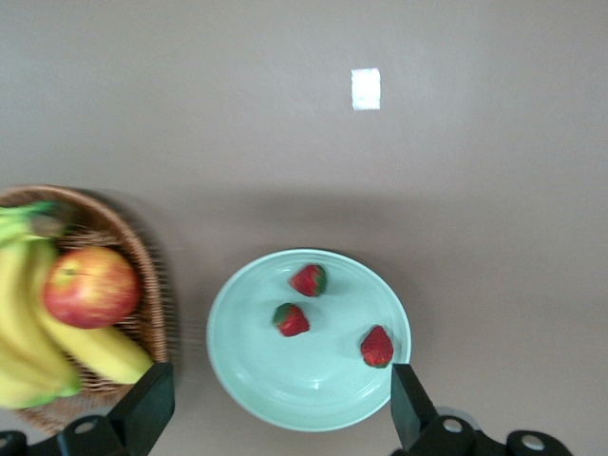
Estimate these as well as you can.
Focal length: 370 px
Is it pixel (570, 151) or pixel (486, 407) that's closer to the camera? pixel (570, 151)
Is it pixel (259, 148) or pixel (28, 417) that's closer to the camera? pixel (259, 148)
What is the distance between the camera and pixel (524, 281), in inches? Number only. 13.9
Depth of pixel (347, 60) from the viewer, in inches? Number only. 12.4
